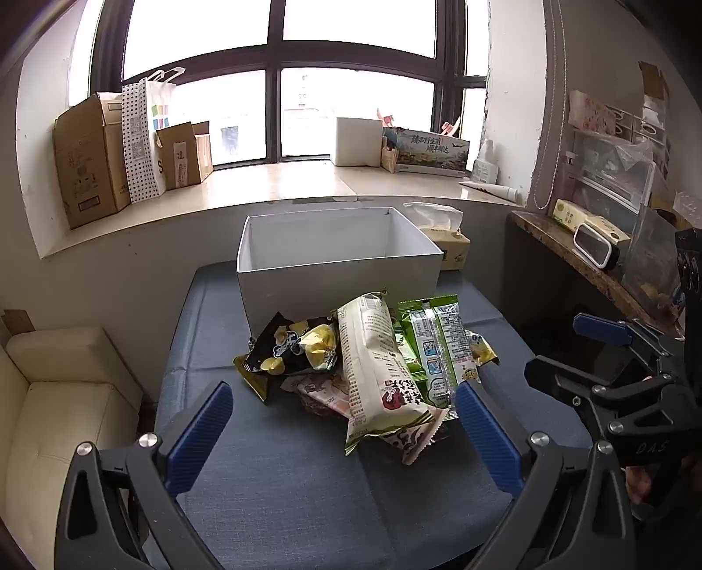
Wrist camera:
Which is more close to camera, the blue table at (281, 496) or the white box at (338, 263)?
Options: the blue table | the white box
the blue table
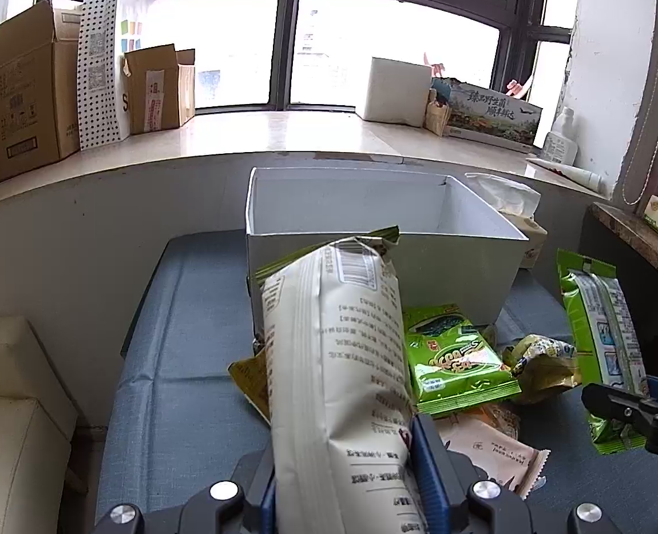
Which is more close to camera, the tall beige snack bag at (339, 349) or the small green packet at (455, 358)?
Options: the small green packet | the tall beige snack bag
the tall beige snack bag
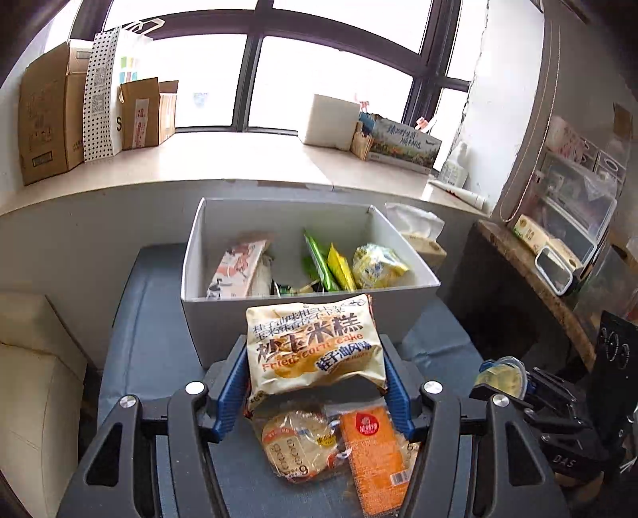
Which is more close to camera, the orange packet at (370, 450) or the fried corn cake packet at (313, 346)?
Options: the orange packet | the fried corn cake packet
the fried corn cake packet
